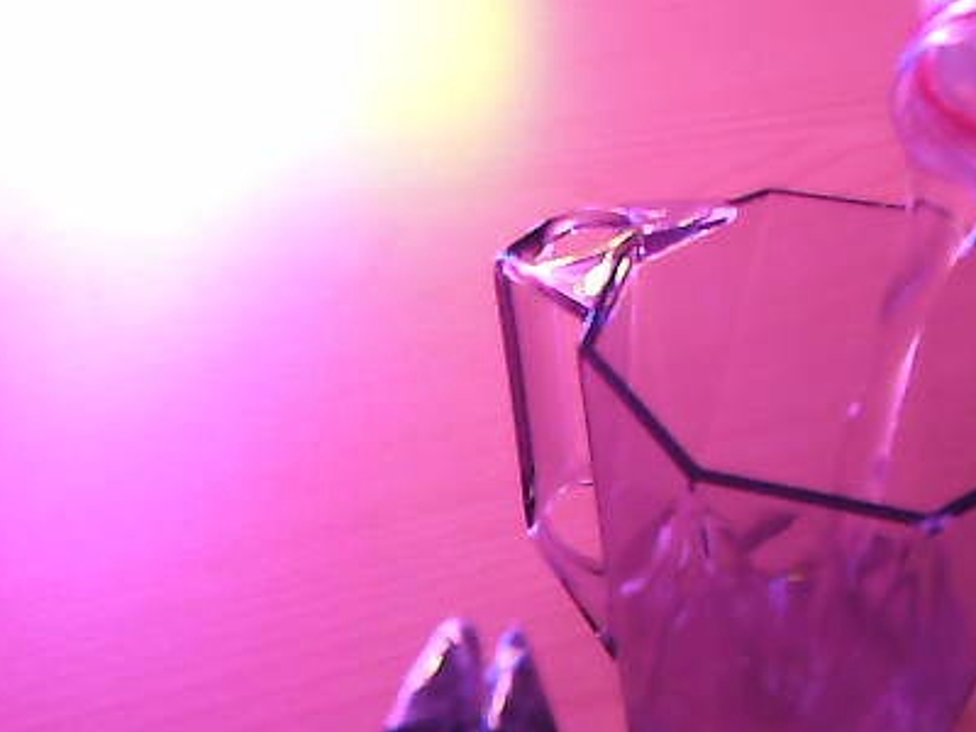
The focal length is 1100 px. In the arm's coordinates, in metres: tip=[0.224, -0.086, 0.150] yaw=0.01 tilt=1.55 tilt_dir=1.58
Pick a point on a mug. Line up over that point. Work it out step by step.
Mug: at (818, 496)
Spot straight below the gripper: below the picture
Gap right in the picture ≈ 0.037 m
Gap up in the picture ≈ 0.047 m
Picture right, in the arm's axes = (cos(yaw), sin(yaw)) = (cos(0.01), sin(0.01)) = (1.000, 0.010)
Picture up, in the arm's axes = (-sin(yaw), cos(yaw)) = (-0.010, 1.000)
Move = gap right × picture right + gap up × picture up = 0.037 × (1.000, 0.010) + 0.047 × (-0.010, 1.000) = (0.037, 0.047) m
Goal = tip + move = (0.224, -0.086) + (0.037, 0.047) = (0.261, -0.039) m
Length of the move = √(0.037² + 0.047²) = 0.060 m
Lined up already (within 0.02 m)? 0.060 ≥ 0.02, so no
